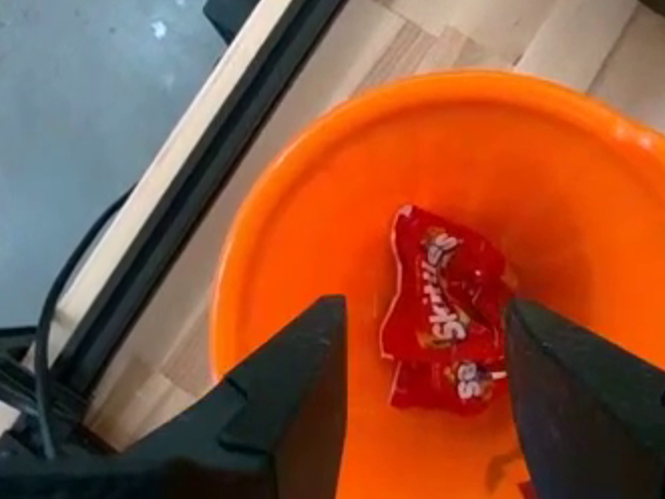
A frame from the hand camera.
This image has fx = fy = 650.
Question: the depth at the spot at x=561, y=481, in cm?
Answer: Relative to the camera, the spot at x=561, y=481 sits at a depth of 8.3 cm.

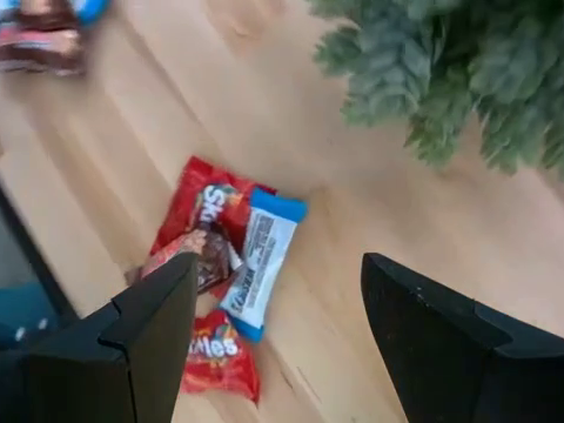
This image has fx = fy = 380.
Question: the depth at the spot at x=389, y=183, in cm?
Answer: Relative to the camera, the spot at x=389, y=183 sits at a depth of 21.8 cm.

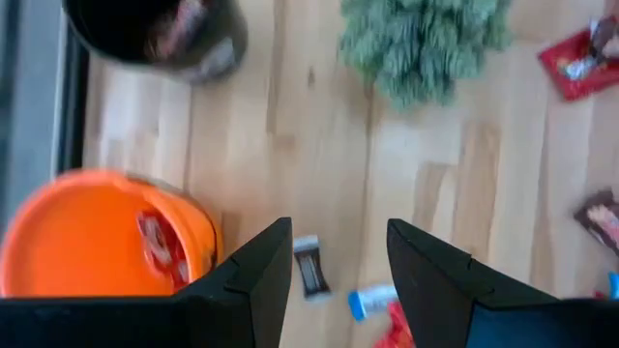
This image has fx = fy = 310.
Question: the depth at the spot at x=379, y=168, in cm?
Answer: Relative to the camera, the spot at x=379, y=168 sits at a depth of 35.3 cm.

